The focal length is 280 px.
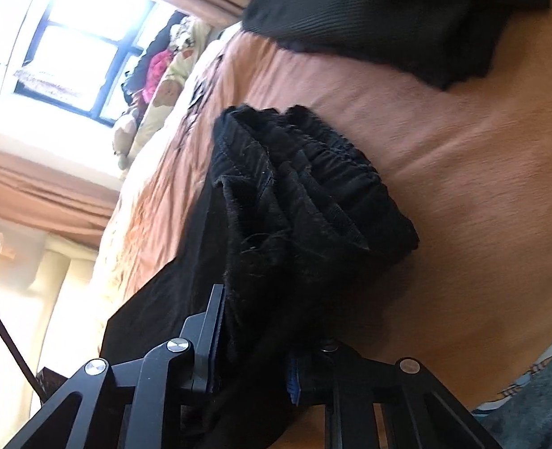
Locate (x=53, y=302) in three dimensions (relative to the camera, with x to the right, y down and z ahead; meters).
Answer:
(-1.320, 0.470, 1.278)

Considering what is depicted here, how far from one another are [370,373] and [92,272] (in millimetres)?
1954

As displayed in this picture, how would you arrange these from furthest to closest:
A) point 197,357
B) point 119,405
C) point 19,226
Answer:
1. point 19,226
2. point 197,357
3. point 119,405

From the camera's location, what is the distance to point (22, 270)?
1255 millimetres

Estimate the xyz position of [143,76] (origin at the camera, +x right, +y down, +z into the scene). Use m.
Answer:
(-0.813, -0.940, 1.482)

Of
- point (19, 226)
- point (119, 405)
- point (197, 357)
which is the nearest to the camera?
point (119, 405)

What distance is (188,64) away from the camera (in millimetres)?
1367

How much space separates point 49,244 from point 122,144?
880 mm

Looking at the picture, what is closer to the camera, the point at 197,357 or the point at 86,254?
the point at 197,357

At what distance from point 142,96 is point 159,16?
31.66 inches

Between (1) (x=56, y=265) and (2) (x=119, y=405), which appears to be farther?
(1) (x=56, y=265)

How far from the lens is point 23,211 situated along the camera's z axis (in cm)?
135.6

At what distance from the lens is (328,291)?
9.6 centimetres

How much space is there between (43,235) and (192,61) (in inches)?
60.68

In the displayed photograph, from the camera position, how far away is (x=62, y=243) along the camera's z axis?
62.38 inches

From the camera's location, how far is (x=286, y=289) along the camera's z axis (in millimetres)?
99

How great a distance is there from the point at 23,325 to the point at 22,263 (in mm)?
449

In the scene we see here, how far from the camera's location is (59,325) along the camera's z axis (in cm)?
120.6

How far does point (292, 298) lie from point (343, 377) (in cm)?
3.4

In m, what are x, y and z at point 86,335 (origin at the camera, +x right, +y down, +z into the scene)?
(-0.829, 0.497, 0.994)

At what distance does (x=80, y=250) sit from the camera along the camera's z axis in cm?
164.5

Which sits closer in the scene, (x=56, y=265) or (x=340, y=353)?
(x=340, y=353)

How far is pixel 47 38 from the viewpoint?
1.28 metres
